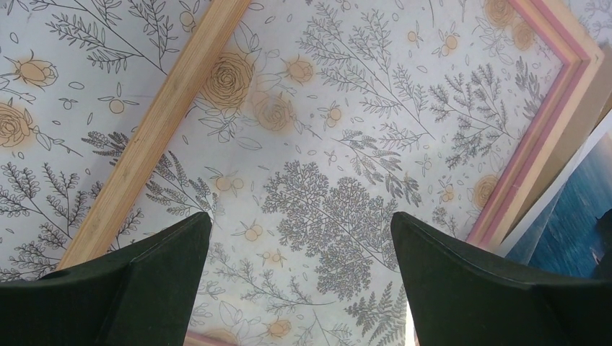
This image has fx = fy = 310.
Of pixel x=315, y=262 and pixel x=475, y=251, the one with the larger depth is pixel x=315, y=262.
Of pixel x=582, y=196 and pixel x=362, y=210, the one with the larger depth is pixel x=582, y=196.
Of pixel x=32, y=229 and pixel x=390, y=78, the one with the larger depth is pixel x=390, y=78.
The scene depth at pixel x=428, y=41 is 0.272 m.
Measured point to point, pixel x=390, y=78 and pixel x=362, y=210 are 0.118 m apart.
